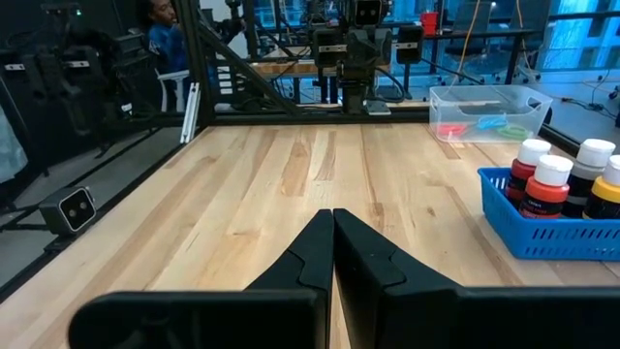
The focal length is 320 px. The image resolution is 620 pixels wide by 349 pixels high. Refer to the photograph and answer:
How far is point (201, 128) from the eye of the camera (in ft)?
2.502

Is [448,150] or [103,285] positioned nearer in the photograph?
[103,285]

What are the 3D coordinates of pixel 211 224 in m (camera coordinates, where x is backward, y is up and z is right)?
(-0.409, -0.068, -0.126)

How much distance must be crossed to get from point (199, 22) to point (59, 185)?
2.404m

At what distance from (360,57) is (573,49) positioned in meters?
4.549

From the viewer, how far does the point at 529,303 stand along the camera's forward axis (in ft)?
0.117

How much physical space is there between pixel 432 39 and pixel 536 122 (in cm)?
321.3

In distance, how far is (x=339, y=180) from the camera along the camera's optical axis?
0.500m

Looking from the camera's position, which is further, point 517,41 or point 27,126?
point 517,41

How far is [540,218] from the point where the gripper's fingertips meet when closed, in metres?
0.303

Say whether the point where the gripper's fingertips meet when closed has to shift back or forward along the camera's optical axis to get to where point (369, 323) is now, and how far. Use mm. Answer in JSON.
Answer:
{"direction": "back", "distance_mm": 43}

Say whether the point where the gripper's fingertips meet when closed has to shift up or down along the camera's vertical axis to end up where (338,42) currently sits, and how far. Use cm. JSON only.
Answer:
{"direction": "up", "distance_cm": 24.0}

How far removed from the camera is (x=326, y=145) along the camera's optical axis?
0.634m

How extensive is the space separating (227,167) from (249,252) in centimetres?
24.3

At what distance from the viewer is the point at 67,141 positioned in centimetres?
277.8

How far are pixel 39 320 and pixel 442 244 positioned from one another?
405mm

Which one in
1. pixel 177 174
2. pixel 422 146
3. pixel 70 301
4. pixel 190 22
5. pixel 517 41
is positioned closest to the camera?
pixel 70 301

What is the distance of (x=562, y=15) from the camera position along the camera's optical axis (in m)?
3.558

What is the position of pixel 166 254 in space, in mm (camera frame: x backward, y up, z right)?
(-360, -94, -163)

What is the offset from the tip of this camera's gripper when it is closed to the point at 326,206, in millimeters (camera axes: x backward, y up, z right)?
(-325, -28, 14)

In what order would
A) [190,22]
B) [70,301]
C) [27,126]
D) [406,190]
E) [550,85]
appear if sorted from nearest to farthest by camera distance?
[70,301]
[406,190]
[190,22]
[27,126]
[550,85]

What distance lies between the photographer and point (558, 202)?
30.3cm

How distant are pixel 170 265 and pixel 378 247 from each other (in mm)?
327

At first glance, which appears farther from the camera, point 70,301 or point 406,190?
point 406,190

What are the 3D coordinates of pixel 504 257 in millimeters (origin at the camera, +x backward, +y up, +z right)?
(-330, -90, 205)

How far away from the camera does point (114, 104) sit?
788 millimetres

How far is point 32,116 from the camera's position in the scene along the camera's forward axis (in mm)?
2424
